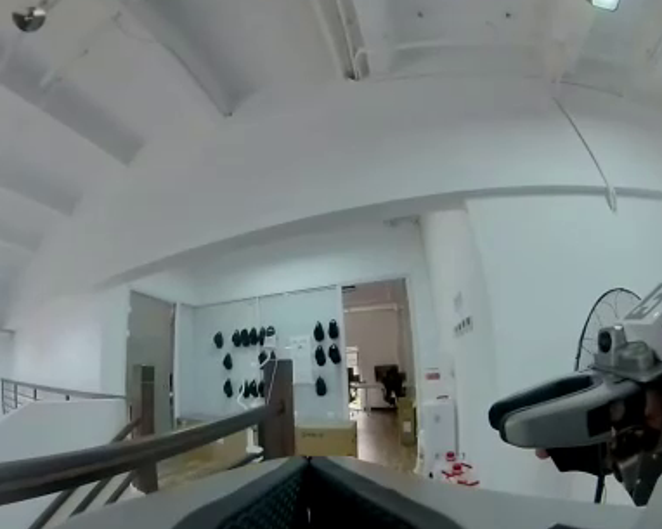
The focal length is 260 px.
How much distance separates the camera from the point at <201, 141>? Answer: 87.9 in
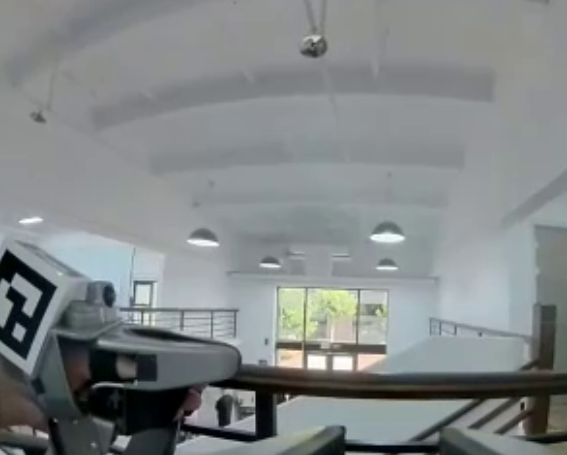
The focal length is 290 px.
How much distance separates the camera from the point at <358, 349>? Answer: 202.6 in
